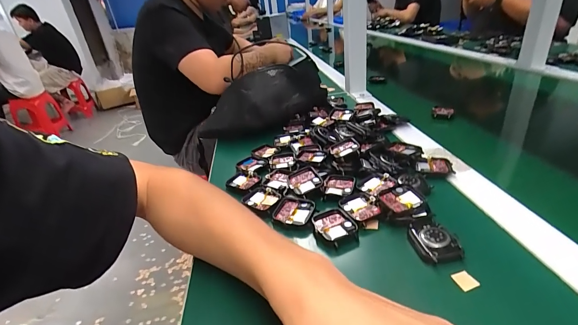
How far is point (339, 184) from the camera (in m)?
0.365
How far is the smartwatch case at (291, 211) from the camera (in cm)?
33.5
